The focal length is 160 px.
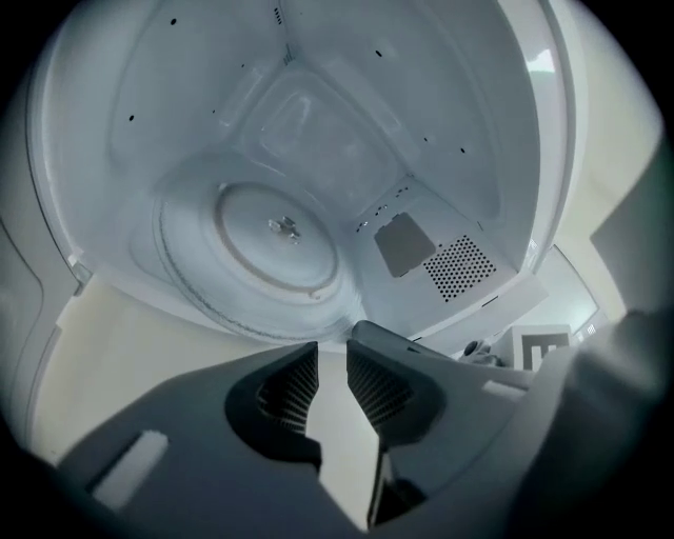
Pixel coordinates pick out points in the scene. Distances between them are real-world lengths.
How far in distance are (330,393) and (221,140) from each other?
370 mm

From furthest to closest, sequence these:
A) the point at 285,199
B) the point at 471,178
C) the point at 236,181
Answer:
the point at 285,199 > the point at 236,181 > the point at 471,178

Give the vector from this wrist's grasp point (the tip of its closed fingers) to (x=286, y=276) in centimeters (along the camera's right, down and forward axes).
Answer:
(-5.7, -4.5, 4.8)

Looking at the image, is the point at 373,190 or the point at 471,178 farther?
the point at 373,190

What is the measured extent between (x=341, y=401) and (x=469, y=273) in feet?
0.689

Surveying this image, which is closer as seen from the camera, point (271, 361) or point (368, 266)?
point (271, 361)

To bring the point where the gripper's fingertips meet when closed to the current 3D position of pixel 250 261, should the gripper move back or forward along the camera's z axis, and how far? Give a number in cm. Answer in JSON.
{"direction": "forward", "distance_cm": 2.4}

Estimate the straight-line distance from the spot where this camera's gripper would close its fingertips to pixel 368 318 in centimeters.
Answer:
10.4

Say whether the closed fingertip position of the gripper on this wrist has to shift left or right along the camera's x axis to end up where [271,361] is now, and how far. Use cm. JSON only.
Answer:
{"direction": "left", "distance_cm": 4.1}

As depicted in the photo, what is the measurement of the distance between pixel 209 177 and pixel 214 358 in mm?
187

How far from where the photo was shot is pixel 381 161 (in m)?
0.254

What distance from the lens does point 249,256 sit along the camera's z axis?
0.448 ft

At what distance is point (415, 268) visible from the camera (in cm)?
19.4

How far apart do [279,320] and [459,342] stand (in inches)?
7.99

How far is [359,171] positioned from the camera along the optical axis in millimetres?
268

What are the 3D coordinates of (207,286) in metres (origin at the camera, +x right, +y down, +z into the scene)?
(-0.090, 0.014, 0.095)

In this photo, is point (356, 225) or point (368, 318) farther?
point (356, 225)

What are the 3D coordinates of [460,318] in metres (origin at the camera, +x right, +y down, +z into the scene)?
(0.143, 0.058, 0.150)

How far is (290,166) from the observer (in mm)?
252

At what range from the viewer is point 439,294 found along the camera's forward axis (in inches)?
6.22

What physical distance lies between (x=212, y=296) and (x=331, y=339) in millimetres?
114

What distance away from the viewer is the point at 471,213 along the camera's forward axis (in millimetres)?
150

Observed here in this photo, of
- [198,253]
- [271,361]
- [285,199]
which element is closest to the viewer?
[271,361]

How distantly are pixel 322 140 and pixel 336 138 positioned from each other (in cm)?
2.3

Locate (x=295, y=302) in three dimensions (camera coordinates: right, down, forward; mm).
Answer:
(-38, 33, 147)

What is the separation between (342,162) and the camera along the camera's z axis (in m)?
0.256

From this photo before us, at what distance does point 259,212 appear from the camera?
0.580ft
